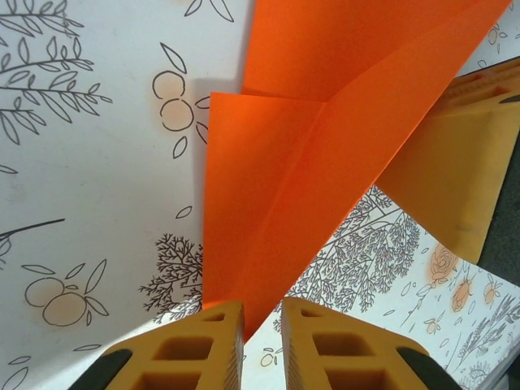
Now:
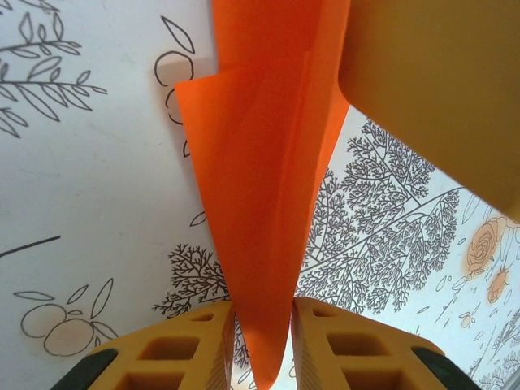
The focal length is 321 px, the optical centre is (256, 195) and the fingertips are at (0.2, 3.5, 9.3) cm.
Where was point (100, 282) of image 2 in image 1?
[95, 262]
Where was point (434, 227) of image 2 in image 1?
[398, 236]
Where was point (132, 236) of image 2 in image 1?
[125, 224]
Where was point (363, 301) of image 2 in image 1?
[331, 299]
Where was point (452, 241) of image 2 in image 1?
[415, 250]
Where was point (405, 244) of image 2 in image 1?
[370, 249]
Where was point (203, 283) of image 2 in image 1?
[185, 270]
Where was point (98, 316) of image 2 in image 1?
[91, 292]
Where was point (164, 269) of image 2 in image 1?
[151, 255]
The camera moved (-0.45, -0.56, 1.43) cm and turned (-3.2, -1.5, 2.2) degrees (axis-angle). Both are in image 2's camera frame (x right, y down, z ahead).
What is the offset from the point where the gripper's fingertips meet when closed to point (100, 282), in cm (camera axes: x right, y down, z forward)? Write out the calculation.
Same point in image 1: (95, 262)
Lens distortion: small
Corrected for the turn = (95, 262) rotated by (3.2, 1.5, -2.2) degrees = (109, 249)
Shift in y = 249 - 282 = -33 px
Pixels from centre = 249 - 195 = 54 px
Depth = (focal length * move down - pixels from centre * move ahead) / shift = (321 * (-0.56) - 54 * 1.43) / (-33) = (-179.76 - 77.22) / (-33) = -256.98 / (-33) = 7.8 cm
Right of the camera = (x - centre x) * depth / focal length = (100 - 256) * 7.8 / 321 = -3.8 cm
Down from the camera = (y - centre y) * depth / focal length = (282 - 195) * 7.8 / 321 = 2.1 cm
From the fingertips = (right, down, depth) - fingertips = (-3.8, 2.1, 7.8) - (0.2, 3.5, 9.3) = (-4.0, -1.4, -1.5) cm
Between the fingers? no
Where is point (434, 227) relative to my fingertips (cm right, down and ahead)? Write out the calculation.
Same point in image 1: (398, 236)
Lens distortion: small
Corrected for the turn = (398, 236) rotated by (3.2, 1.5, -2.2) degrees = (409, 213)
Shift in x = 409 - 434 = -25 px
Pixels from centre = 409 - 256 = 153 px
Depth = (focal length * move right - pixels from centre * move ahead) / shift = (321 * (-0.45) - 153 * 1.43) / (-25) = (-144.45 - 218.79) / (-25) = -363.24 / (-25) = 14.5 cm
Right of the camera = (x - centre x) * depth / focal length = (434 - 256) * 14.5 / 321 = 8.0 cm
Down from the camera = (y - centre y) * depth / focal length = (227 - 195) * 14.5 / 321 = 1.4 cm
From the fingertips = (right, down, depth) - fingertips = (8.0, 1.4, 14.5) - (0.2, 3.5, 9.3) = (7.8, -2.1, 5.2) cm
Between the fingers? no
